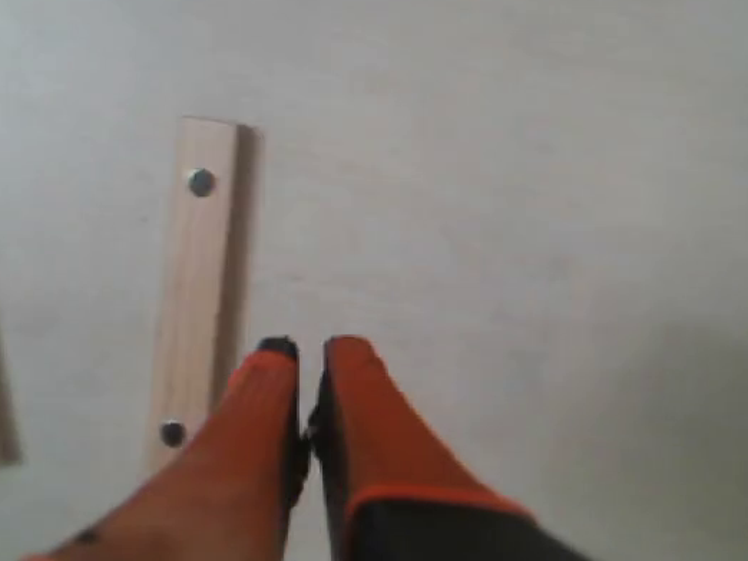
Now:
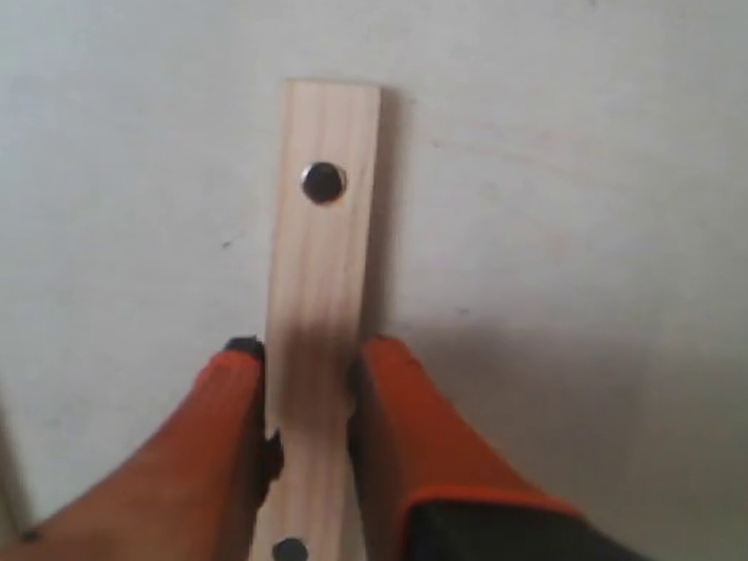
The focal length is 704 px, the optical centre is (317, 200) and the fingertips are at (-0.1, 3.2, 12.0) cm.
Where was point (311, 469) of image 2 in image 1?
[188, 371]
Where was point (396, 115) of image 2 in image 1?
[249, 142]
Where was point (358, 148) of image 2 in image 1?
[224, 163]
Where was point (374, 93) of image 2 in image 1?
[235, 129]
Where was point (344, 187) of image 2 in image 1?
[214, 186]
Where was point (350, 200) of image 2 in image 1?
[218, 195]
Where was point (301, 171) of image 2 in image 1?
[188, 175]
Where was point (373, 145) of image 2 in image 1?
[233, 162]
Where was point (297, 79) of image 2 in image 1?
[187, 116]
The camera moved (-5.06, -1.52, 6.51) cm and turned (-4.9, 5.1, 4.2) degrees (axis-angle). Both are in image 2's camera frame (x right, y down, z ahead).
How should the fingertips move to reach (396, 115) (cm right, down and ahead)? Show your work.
In image 1: (249, 142)
Lens distortion: small
Without the rotation = (249, 142) rotated by (4.9, -5.1, -4.2) degrees = (178, 87)
Disparity in x = 178 - 396 = -218 px
Pixels from centre = 178 - 317 = -139 px
Depth = (focal length * move right - pixels from centre * move ahead) / disparity = (704 * (-5.06) - (-139) * 6.51) / (-218) = (-3562.24 - (-904.89)) / (-218) = -2657.35 / (-218) = 12.2 cm
Right of the camera = (x - centre x) * depth / focal length = (396 - 317) * 12.2 / 704 = 1.4 cm
Down from the camera = (y - centre y) * depth / focal length = (115 - 200) * 12.2 / 704 = -1.5 cm
Offset = (right, down, depth) - fingertips = (1.4, -1.5, 12.2) - (-0.1, 3.2, 12.0) = (1.5, -4.7, 0.2) cm
Between the fingers? no
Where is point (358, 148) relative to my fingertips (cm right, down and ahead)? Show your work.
In image 1: (224, 163)
Lens distortion: small
Without the rotation = (224, 163) rotated by (4.9, -5.1, -4.2) degrees = (154, 111)
Disparity in x = 154 - 358 = -204 px
Pixels from centre = 154 - 317 = -163 px
Depth = (focal length * move right - pixels from centre * move ahead) / disparity = (704 * (-5.06) - (-163) * 6.51) / (-204) = (-3562.24 - (-1061.13)) / (-204) = -2501.11 / (-204) = 12.3 cm
Right of the camera = (x - centre x) * depth / focal length = (358 - 317) * 12.3 / 704 = 0.7 cm
Down from the camera = (y - centre y) * depth / focal length = (148 - 200) * 12.3 / 704 = -0.9 cm
Offset = (right, down, depth) - fingertips = (0.7, -0.9, 12.3) - (-0.1, 3.2, 12.0) = (0.8, -4.1, 0.3) cm
Between the fingers? no
